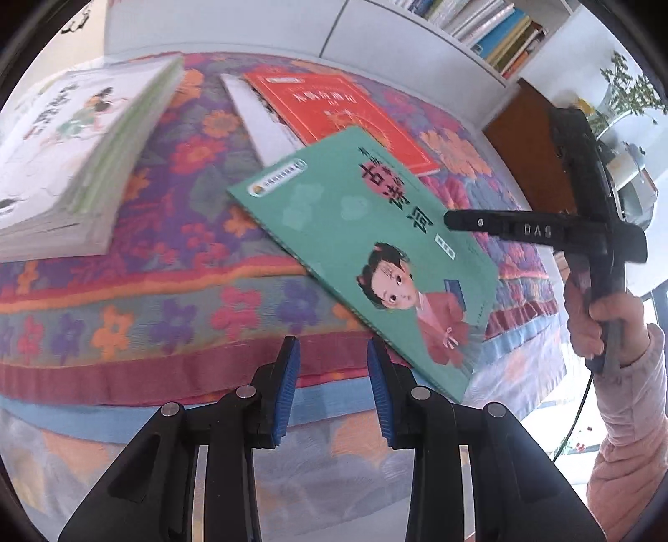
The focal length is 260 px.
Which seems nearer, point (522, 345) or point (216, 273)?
point (216, 273)

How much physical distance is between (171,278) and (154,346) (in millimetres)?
40

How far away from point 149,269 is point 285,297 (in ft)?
0.281

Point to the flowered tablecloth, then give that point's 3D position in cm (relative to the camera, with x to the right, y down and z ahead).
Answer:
[166,292], at (-9.3, 0.8, 12.3)

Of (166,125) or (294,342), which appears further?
(166,125)

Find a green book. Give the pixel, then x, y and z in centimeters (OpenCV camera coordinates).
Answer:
[363,249], at (2.3, -2.0, 18.0)

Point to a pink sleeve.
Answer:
(632, 431)

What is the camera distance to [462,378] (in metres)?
0.174

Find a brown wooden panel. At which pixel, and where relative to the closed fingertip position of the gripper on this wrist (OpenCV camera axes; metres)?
(530, 146), offset (0.515, -0.376, 0.315)

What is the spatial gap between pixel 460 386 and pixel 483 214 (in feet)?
0.468

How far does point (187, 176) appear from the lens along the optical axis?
0.515 feet

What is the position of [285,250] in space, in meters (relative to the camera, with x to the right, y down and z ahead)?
(-0.029, -0.018, 0.162)

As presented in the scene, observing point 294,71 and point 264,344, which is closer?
point 264,344

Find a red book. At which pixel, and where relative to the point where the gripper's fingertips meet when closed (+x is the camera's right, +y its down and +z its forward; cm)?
(338, 116), offset (0.8, -21.5, 11.6)

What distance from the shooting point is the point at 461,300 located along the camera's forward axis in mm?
203

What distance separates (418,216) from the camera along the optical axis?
0.217 metres

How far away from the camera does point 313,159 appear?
0.642ft

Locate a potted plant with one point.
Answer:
(626, 91)

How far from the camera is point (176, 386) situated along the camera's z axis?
0.347ft

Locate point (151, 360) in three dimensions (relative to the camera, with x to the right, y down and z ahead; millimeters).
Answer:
(-94, 43, 105)

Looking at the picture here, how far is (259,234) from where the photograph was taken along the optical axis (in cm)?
16.1

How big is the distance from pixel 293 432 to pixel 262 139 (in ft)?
0.738

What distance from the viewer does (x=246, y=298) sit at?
5.50 inches
